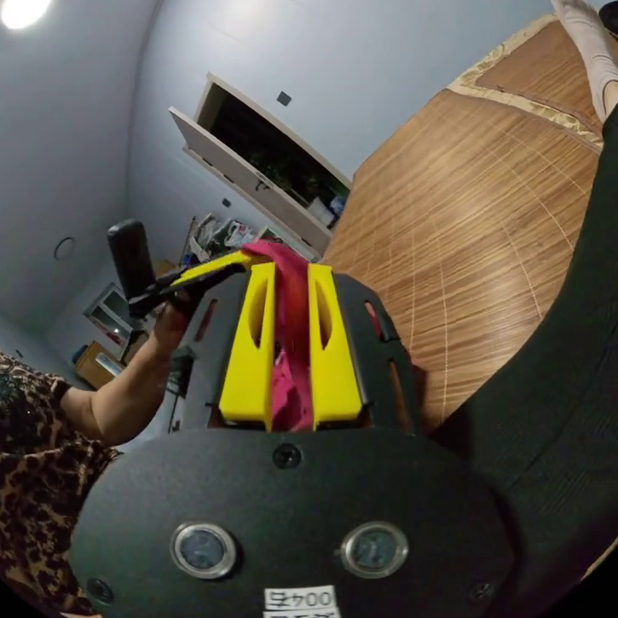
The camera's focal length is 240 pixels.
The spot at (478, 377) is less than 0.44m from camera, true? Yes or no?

yes

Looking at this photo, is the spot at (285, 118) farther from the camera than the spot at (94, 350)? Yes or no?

no

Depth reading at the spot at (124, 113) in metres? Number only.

2.03

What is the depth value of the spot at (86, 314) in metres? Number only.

4.14

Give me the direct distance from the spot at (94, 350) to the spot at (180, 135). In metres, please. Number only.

4.64

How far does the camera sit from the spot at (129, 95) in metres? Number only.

1.84

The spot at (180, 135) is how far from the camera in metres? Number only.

2.37

